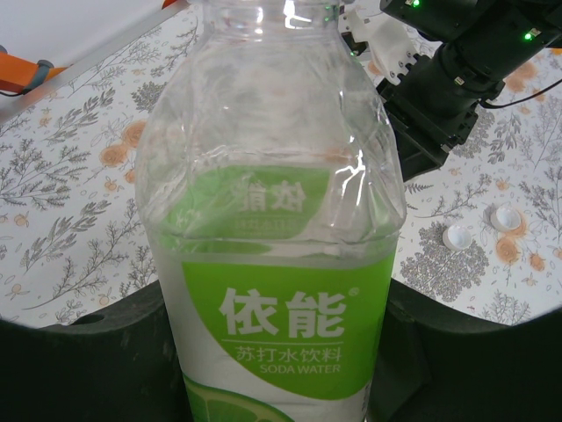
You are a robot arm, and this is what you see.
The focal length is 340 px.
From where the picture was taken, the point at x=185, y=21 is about 510 mm away.
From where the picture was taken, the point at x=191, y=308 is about 74 mm away.
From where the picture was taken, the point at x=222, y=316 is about 72 mm away.
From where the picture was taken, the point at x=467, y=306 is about 390 mm away.
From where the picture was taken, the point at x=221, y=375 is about 78 mm away.
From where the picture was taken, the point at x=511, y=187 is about 456 mm away.
